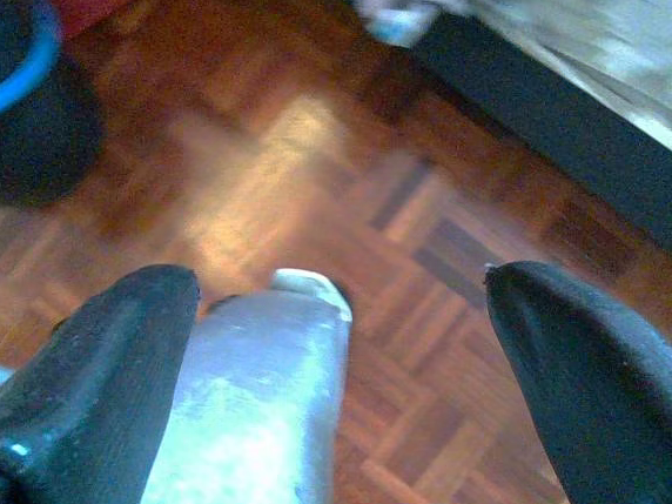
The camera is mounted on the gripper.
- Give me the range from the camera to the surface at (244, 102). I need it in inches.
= 26.3
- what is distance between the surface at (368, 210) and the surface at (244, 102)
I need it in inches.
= 9.2
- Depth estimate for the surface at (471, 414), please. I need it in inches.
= 25.8
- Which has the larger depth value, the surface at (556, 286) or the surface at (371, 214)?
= surface at (371, 214)
